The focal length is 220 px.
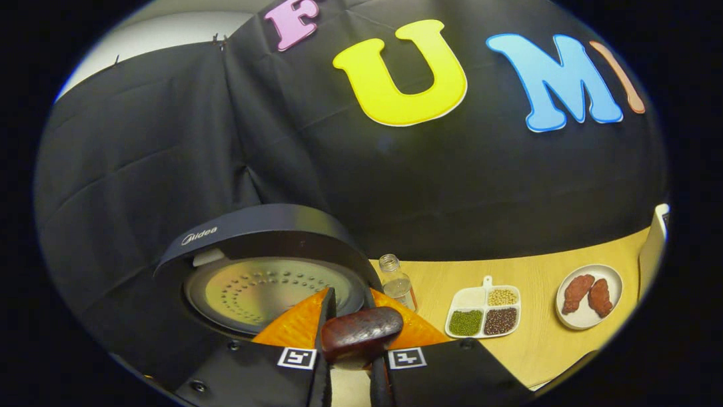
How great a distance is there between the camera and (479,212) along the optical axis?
0.491m

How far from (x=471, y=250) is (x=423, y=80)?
524 millimetres

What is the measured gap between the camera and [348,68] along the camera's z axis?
18.55 inches

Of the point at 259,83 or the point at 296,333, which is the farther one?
the point at 259,83

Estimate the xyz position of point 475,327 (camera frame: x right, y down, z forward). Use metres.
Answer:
(0.230, 0.276, 0.310)

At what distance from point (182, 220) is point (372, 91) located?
0.919 m

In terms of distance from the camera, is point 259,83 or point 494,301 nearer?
point 494,301

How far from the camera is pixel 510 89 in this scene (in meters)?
0.330

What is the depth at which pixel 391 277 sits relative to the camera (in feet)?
1.279

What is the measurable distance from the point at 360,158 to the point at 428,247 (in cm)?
35.8

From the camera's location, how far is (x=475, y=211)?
49.6cm

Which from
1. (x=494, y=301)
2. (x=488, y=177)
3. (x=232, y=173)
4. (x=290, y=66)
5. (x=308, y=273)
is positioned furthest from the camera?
(x=232, y=173)

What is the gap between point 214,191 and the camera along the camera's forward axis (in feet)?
2.438

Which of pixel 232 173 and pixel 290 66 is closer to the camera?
pixel 290 66

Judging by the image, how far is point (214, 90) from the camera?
0.671 meters

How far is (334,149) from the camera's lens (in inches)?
23.71

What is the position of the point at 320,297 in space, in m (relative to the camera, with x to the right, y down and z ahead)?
(-0.026, 0.071, 0.127)

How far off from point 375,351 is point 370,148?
542 mm

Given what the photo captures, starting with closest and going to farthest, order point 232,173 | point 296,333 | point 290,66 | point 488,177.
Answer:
1. point 296,333
2. point 488,177
3. point 290,66
4. point 232,173

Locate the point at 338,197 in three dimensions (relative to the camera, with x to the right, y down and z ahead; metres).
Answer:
(-0.073, -0.023, 0.670)

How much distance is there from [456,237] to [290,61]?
81.6 cm

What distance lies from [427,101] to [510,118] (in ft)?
0.676

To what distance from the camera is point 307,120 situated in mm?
605
